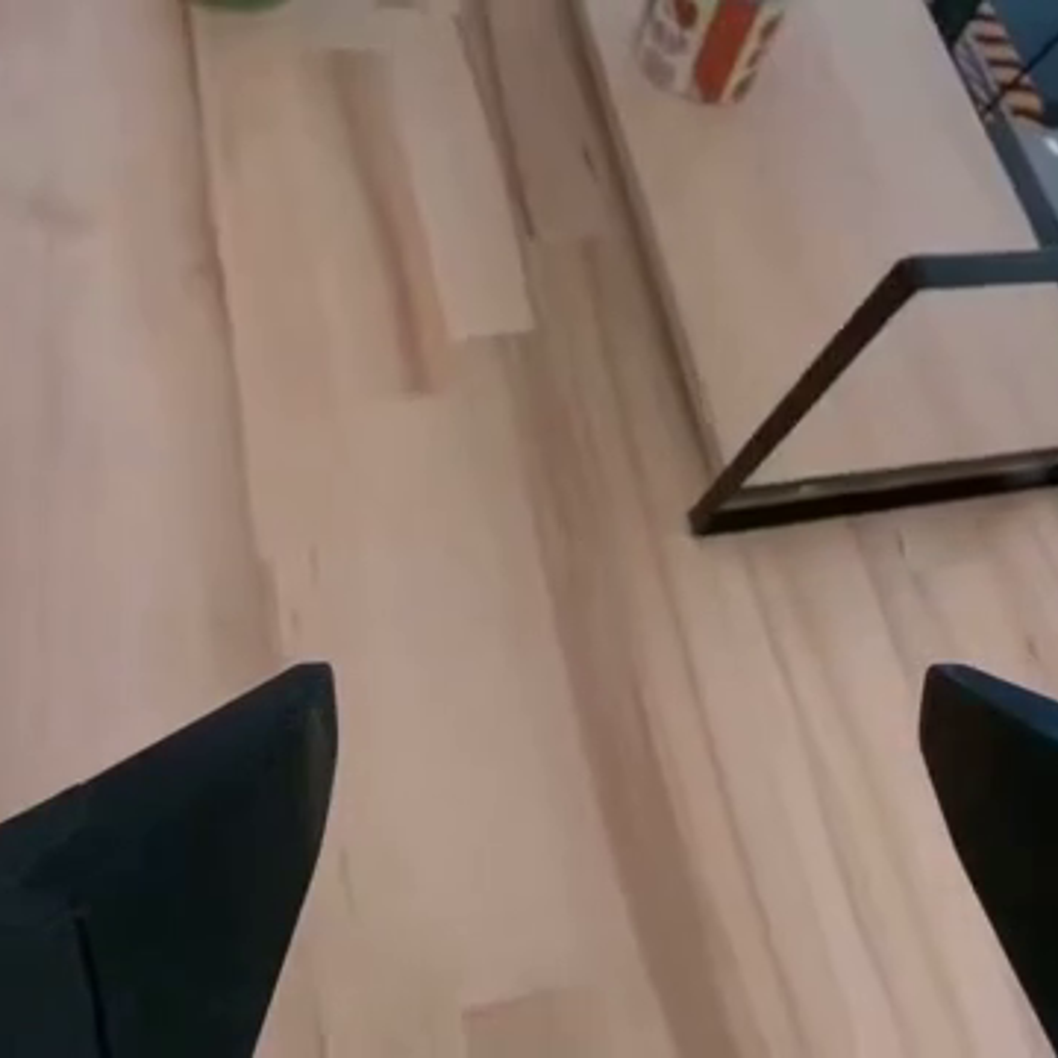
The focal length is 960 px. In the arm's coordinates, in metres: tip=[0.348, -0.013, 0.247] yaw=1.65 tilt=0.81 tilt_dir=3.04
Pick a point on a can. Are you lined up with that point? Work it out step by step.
Can: pixel (721, 48)
Spot straight below the gripper: (447, 891)
Offset right in the picture: about 0.099 m
Offset up in the picture: about 0.350 m
Picture right, in the arm's axes = (cos(yaw), sin(yaw)) = (cos(1.65), sin(1.65)) = (-0.079, 0.997)
Picture up, in the arm's axes = (-sin(yaw), cos(yaw)) = (-0.997, -0.079)
Move = offset right * picture right + offset up * picture up = 0.099 * (-0.079, 0.997) + 0.350 * (-0.997, -0.079) = (-0.357, 0.071) m
New position = tip + move = (0.348, -0.013) + (-0.357, 0.071) = (-0.009, 0.058) m
Distance to move = sqrt((-0.357)^2 + 0.071^2) = 0.364 m
Lined up (within 0.02 m)? 0.364 >= 0.02, so no
